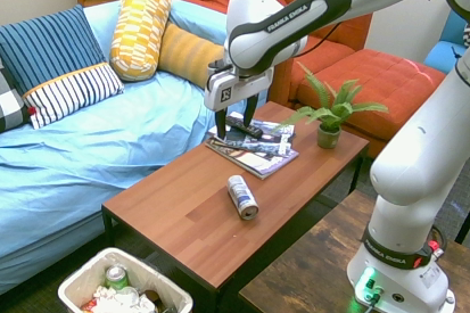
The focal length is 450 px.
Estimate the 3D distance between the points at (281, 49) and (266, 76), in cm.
27.8
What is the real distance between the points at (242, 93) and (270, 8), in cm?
21.5
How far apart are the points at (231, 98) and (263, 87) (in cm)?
11.0
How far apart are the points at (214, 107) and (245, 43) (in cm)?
20.2
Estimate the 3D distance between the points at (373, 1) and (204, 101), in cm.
41.2
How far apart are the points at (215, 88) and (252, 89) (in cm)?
12.6
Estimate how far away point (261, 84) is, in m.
1.076
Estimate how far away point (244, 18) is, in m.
0.914
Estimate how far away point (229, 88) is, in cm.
100.4
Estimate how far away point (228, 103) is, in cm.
102.1
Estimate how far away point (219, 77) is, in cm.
98.1
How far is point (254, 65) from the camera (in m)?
0.836
